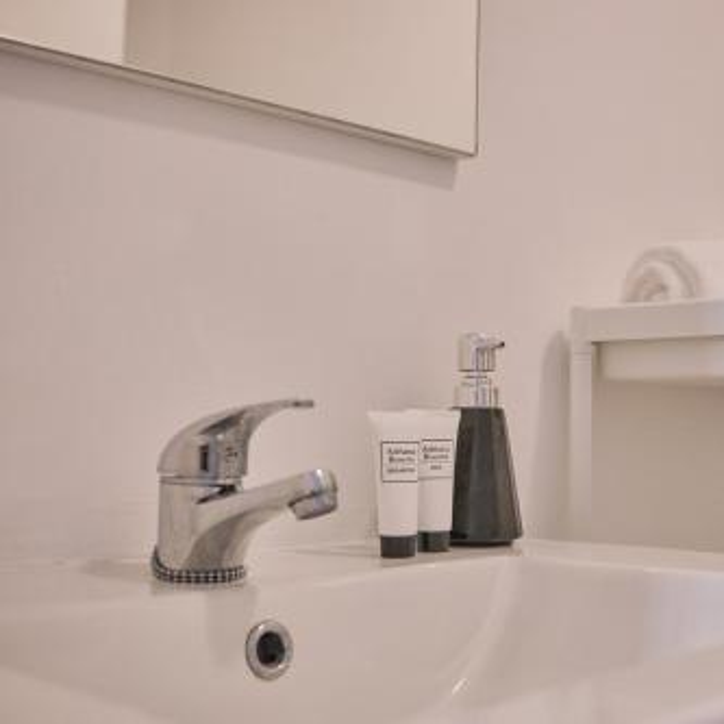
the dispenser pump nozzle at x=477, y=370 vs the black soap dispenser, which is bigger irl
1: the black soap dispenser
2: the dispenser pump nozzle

1

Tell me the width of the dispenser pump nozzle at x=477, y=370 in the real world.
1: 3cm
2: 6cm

1

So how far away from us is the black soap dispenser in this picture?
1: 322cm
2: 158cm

2

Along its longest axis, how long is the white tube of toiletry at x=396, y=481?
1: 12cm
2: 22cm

1

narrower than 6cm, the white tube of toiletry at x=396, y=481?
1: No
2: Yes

2

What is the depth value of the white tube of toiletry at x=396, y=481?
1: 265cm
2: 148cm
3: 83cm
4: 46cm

2

